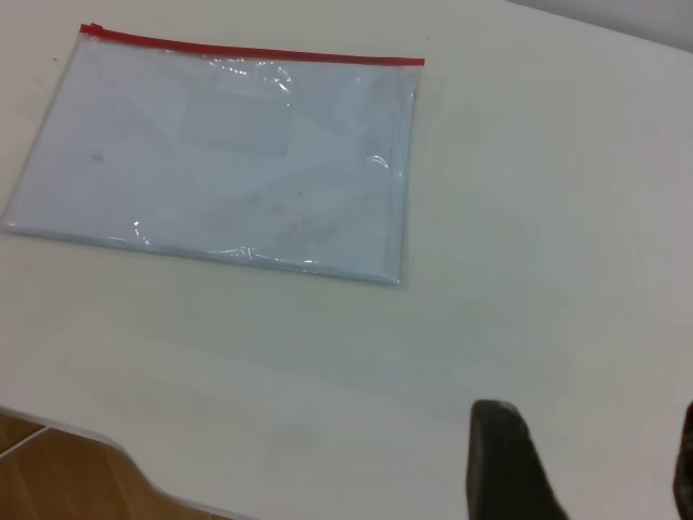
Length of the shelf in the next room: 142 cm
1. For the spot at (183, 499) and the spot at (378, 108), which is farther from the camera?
the spot at (378, 108)
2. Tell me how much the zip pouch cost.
Can't tell from the photo.
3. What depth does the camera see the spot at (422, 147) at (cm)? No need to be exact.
about 60 cm
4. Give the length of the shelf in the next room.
142 cm
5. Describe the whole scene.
A clear, flat zip pouch with a red strip along its top edge lies on a pale tabletop. Dark gripper fingers reach in at the lower right, and a brown surface shows past the table's edge at the lower left. The rest of the tabletop is mostly empty.
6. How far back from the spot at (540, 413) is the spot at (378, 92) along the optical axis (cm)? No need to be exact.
about 14 cm
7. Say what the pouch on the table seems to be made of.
It seems to be made of clear, flexible plastic.
